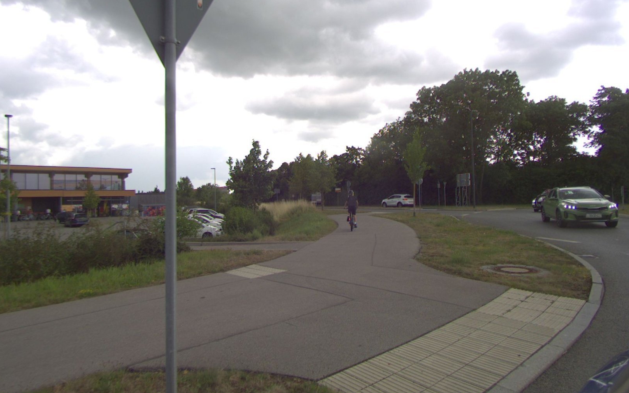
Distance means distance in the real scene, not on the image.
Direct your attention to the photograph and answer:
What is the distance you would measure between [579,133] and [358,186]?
31.3m

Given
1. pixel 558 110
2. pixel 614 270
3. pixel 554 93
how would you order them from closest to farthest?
pixel 614 270 < pixel 558 110 < pixel 554 93

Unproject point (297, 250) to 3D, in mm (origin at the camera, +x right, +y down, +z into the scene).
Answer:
(-469, 1361, 10193)

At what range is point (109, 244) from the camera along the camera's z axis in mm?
8987

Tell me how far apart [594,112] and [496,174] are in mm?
13698

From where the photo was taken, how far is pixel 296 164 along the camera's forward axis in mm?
46650

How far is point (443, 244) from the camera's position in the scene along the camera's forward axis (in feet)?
35.0

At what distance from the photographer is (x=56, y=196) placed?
201ft

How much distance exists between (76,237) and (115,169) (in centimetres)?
6215

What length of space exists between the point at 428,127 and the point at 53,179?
5835 cm

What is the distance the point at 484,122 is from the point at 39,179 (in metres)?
75.3

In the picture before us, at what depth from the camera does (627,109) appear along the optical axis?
4172cm

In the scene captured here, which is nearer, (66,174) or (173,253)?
(173,253)

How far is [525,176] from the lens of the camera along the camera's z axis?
47.7m

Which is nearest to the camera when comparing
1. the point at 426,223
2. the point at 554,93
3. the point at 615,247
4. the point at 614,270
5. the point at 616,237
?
the point at 614,270

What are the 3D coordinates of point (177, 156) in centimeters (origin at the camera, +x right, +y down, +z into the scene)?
(-79, -22, 216)

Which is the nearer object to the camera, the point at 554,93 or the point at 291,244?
the point at 291,244

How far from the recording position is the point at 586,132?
50.7 m

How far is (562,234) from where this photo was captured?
12928 millimetres

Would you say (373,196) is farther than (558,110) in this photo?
Yes

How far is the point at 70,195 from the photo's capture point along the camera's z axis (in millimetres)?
57498

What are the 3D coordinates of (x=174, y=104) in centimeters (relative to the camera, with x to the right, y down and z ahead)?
(-80, -51, 215)

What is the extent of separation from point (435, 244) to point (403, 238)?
1.33 metres
